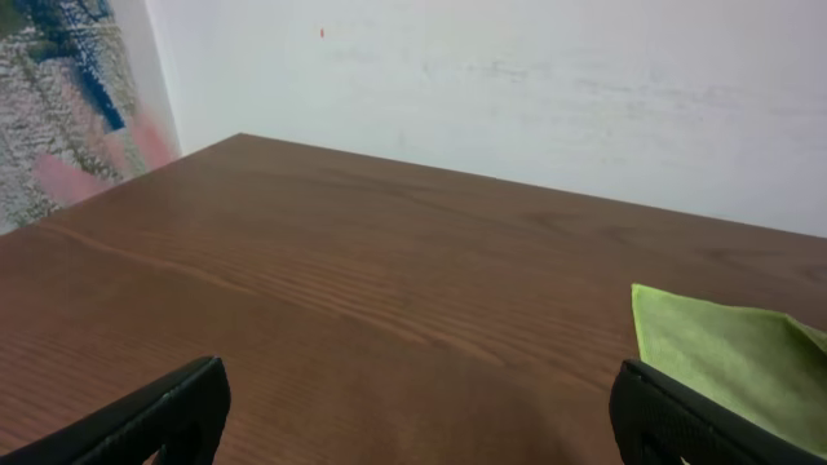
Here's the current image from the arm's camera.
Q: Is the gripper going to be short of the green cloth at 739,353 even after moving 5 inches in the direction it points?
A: Yep
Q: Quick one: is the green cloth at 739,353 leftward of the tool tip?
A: Nope
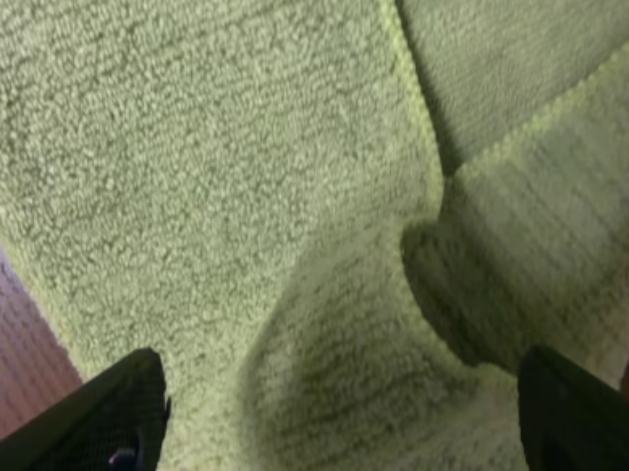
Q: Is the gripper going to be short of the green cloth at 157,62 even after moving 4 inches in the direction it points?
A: Nope
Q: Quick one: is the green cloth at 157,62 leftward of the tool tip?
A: Yep
